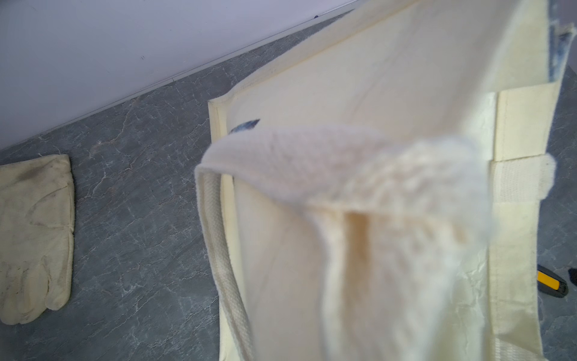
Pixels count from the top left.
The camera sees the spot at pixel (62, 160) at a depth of 14.2 in.
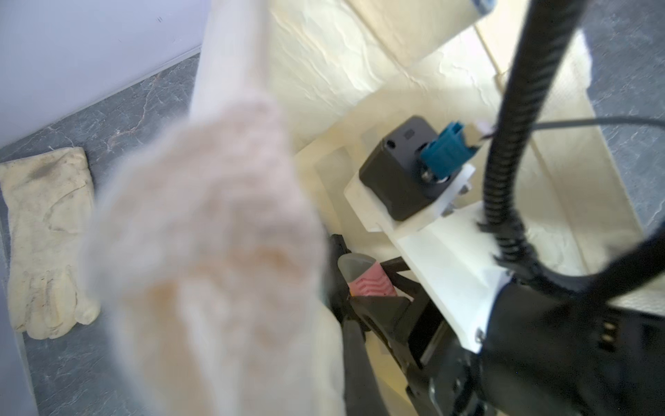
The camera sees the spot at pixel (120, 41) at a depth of 13.1 in.
